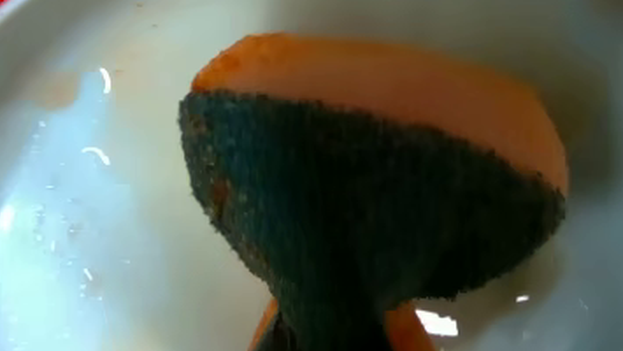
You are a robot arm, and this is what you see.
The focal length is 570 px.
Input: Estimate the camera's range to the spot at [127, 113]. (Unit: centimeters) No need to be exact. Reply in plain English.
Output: The spot at [127, 113] has a depth from the camera of 11 centimeters.
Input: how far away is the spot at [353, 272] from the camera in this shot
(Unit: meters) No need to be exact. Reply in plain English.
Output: From where the picture was taken, the spot at [353, 272] is about 0.08 meters away.
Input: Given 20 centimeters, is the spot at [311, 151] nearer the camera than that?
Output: yep
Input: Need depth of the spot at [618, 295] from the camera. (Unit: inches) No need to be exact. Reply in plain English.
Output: In this image, the depth of the spot at [618, 295] is roughly 6 inches.
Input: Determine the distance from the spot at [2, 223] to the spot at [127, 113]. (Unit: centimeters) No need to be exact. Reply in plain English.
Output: The Euclidean distance from the spot at [2, 223] to the spot at [127, 113] measures 3 centimeters.
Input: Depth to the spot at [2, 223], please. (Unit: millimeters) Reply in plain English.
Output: The camera sees the spot at [2, 223] at a depth of 113 millimeters.
